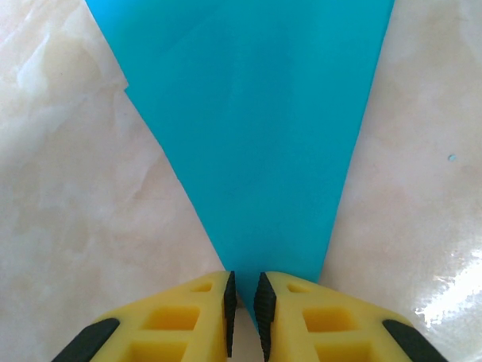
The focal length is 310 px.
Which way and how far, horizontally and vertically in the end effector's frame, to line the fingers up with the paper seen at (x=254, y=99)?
right by 0.001 metres, then up by 0.052 metres
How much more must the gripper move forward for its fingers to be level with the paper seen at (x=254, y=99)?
0.017 metres
